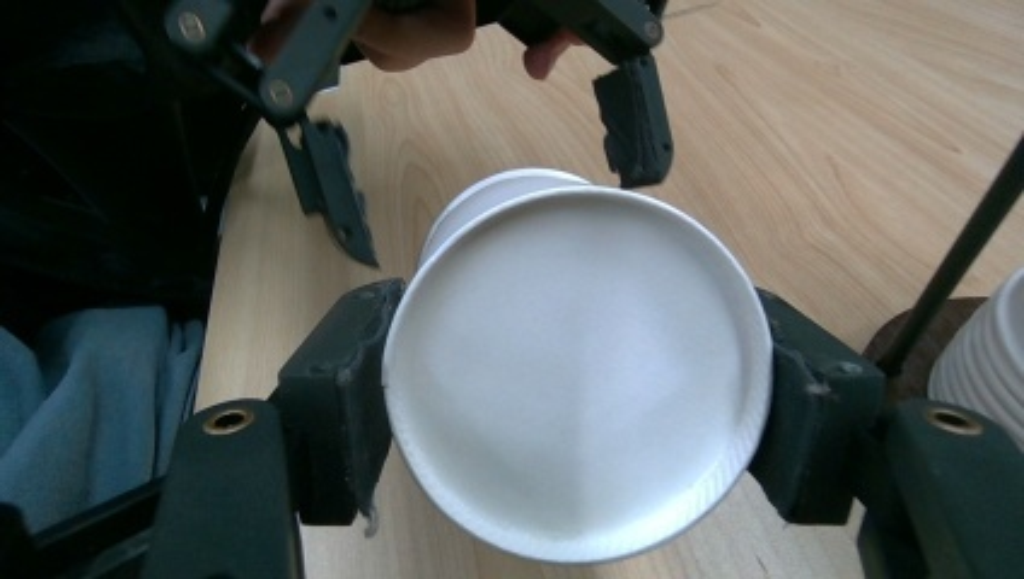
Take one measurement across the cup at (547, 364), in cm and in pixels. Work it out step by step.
True span ≈ 5.7 cm
Edge pixels: (395, 313), (759, 435)
Span in the image = √((759 - 395)² + (435 - 313)²) = 384 px
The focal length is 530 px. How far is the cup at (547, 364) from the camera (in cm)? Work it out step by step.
Depth = focal length × true span / span in the image = 530 × 5.7 / 384 = 7.9 cm
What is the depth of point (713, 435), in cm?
7.9
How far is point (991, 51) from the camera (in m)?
0.33
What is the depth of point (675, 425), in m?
0.08
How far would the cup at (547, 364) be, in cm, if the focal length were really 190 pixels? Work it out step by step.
Depth = focal length × true span / span in the image = 190 × 5.7 / 384 = 2.8 cm
